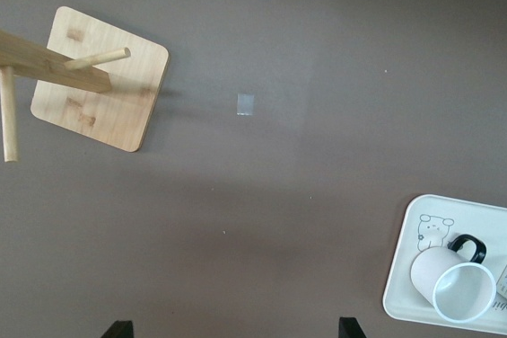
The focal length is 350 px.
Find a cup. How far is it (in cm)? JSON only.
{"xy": [459, 286], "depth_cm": 56.9}
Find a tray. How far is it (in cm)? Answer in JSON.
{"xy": [435, 218], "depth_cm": 56.5}
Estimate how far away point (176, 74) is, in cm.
50.7
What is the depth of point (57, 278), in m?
0.55
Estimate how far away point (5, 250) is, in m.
0.54
